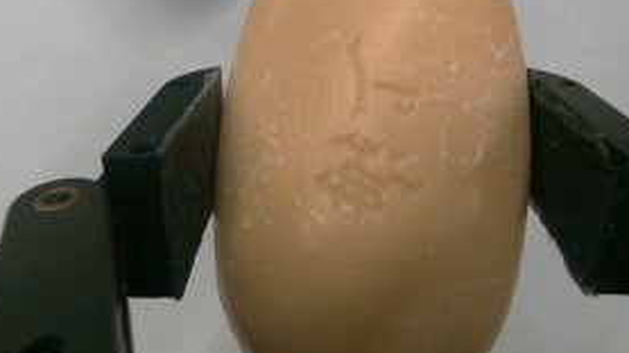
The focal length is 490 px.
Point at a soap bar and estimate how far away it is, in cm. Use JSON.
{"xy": [374, 152], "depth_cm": 7.9}
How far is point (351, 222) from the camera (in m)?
0.077
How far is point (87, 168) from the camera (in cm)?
20.2
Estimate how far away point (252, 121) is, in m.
0.089
